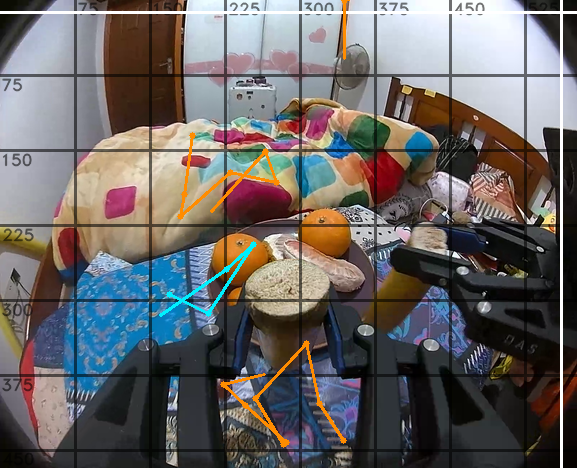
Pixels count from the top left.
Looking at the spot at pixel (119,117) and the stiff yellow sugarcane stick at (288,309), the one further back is the spot at pixel (119,117).
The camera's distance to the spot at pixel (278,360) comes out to 11.2 centimeters.
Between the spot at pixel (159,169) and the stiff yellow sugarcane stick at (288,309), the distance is 55.9 centimeters.
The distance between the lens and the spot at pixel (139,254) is 39.4 centimeters.
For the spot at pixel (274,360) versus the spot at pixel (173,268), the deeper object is the spot at pixel (173,268).
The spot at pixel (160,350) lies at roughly 6.2 centimeters from the camera.
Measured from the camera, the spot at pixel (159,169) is 48.3 centimeters away.
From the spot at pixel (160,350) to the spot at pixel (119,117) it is 278.3 centimeters.
